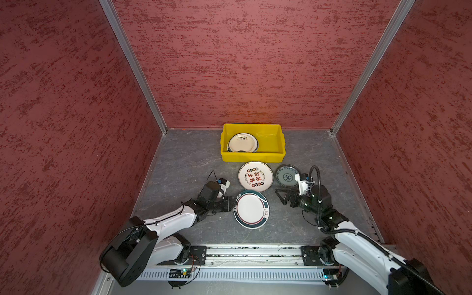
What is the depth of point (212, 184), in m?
0.71
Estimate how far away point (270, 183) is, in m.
0.97
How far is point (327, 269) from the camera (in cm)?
72.8
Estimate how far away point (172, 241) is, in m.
0.62
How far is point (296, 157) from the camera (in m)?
1.10
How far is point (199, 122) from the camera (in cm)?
124.6
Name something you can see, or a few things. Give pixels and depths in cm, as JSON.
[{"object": "cream plate dark brush mark", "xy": [239, 142], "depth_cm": 111.2}, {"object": "aluminium mounting rail", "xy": [209, 264], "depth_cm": 73.4}, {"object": "yellow plastic bin", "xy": [271, 142], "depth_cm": 115.0}]
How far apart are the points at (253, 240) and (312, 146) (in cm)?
69.3
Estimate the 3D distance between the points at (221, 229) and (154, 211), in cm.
34.4
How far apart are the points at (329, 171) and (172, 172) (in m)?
0.91
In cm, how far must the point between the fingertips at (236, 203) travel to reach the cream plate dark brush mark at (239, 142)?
39.2
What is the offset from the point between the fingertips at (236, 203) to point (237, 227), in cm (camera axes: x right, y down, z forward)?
0.7, 10.5, -2.7
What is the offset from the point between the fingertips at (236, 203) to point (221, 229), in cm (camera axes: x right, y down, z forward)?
-6.9, 11.4, -3.1
